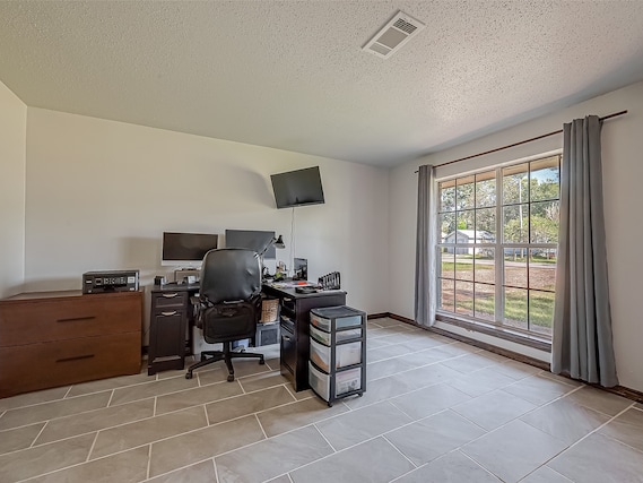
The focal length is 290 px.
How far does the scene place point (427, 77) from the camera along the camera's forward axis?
2.28 metres

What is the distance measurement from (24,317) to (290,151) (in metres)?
3.23

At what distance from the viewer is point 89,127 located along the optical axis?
3.16 metres

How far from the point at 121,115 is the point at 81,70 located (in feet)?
2.69

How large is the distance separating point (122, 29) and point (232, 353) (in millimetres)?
2695

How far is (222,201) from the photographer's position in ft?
12.3

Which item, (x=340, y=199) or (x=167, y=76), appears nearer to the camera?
(x=167, y=76)

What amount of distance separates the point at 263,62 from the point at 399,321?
3995 mm

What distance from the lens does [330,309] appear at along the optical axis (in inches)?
98.1

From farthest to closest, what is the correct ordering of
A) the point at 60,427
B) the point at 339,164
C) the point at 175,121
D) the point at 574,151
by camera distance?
the point at 339,164, the point at 175,121, the point at 574,151, the point at 60,427

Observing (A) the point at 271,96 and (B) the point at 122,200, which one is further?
(B) the point at 122,200

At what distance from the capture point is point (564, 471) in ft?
5.06

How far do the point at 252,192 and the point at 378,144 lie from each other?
179cm

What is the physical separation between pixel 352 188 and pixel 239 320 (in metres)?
2.83

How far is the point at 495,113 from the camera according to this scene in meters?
2.88

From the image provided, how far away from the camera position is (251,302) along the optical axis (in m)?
2.84

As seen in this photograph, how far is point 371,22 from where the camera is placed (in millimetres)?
1728

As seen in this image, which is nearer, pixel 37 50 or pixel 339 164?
pixel 37 50

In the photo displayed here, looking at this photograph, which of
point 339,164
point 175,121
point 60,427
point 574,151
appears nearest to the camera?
point 60,427

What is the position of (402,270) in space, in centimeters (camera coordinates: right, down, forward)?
(134, 48, 470)

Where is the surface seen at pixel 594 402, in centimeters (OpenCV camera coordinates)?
(217, 127, 221)

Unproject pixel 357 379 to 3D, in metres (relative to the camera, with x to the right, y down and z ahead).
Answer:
(0.30, 1.12, 2.35)

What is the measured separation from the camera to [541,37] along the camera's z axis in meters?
1.79
